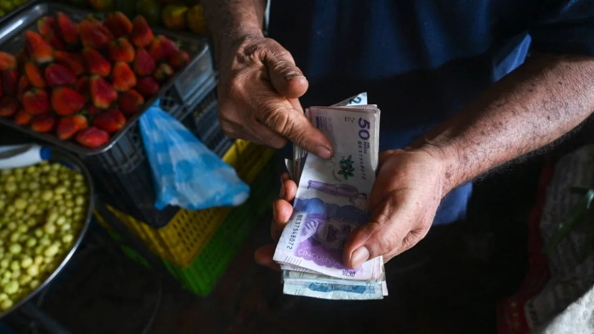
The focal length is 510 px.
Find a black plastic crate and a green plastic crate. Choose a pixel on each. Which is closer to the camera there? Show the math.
Black plastic crate: at (138, 169), depth ≈ 90.5 cm
Green plastic crate: at (221, 237), depth ≈ 118.4 cm
Compare the depths: 90.5 < 118.4
Closer to the camera: black plastic crate
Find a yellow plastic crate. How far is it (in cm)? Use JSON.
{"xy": [196, 222], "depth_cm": 108.1}
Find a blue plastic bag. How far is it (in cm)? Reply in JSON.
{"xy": [186, 166], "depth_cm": 93.1}
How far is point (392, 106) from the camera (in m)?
0.77
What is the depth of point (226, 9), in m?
0.77
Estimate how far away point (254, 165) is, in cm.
120.7
